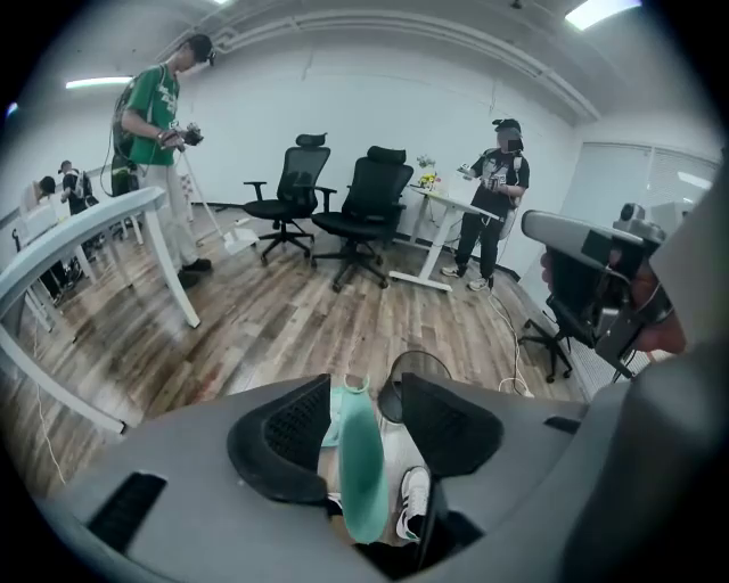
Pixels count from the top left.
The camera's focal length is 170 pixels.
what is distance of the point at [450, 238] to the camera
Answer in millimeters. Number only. 2341
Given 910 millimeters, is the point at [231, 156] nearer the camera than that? no
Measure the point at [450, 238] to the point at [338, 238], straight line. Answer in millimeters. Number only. 1620
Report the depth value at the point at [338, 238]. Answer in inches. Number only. 81.5
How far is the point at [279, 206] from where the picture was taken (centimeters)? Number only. 132.7
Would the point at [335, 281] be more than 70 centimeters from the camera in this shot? yes
